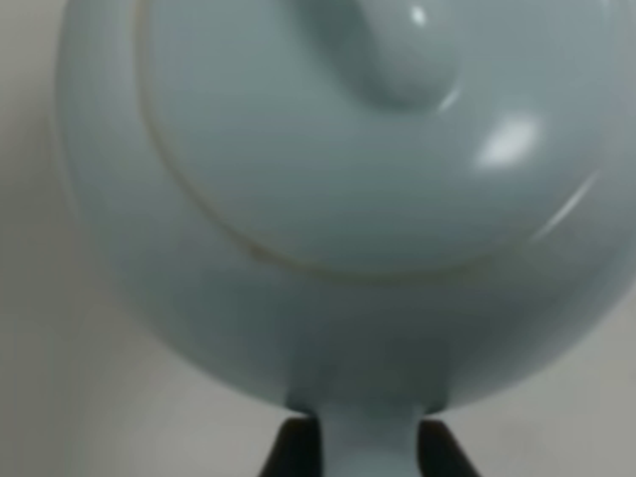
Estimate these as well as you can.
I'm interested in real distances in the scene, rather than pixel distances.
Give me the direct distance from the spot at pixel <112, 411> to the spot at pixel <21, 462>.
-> 2.5 cm
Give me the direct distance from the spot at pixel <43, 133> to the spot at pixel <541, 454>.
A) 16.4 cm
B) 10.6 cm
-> A
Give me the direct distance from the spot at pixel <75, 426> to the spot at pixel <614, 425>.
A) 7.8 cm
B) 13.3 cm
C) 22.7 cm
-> B
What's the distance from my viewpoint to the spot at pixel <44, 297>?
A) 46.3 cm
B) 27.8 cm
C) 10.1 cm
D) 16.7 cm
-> B
